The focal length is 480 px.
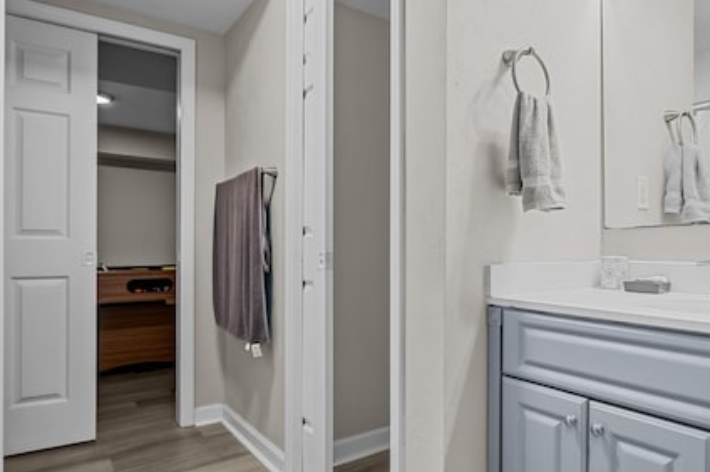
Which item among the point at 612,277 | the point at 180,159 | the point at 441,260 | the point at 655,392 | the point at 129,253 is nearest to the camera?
the point at 655,392

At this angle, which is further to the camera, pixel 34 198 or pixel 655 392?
pixel 34 198

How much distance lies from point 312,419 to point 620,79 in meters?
1.85

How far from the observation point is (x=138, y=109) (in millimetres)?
4809

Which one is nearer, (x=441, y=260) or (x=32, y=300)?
(x=441, y=260)

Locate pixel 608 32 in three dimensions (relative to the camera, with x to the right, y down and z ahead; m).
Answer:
(0.92, -0.74, 1.65)

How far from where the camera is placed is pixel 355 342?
252 cm

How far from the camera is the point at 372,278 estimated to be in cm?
257

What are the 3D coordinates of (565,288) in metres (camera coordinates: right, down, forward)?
(0.69, 0.17, 1.49)

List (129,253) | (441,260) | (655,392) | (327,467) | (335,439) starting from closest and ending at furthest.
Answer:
(655,392) → (441,260) → (327,467) → (335,439) → (129,253)

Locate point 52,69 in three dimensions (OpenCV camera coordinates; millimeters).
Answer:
(-1534, -859, 2789)

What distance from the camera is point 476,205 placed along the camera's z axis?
4.42 feet

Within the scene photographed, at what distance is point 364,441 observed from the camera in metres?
2.53

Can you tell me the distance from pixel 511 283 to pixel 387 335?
1.30m

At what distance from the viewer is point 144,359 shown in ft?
14.4

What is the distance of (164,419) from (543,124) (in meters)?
2.88

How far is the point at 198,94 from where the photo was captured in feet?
10.1

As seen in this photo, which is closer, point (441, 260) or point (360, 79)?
point (441, 260)

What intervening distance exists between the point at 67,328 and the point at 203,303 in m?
0.67

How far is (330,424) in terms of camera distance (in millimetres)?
2106

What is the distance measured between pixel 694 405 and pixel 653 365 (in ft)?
0.35

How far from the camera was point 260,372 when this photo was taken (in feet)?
8.50

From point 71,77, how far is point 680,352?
10.1 feet
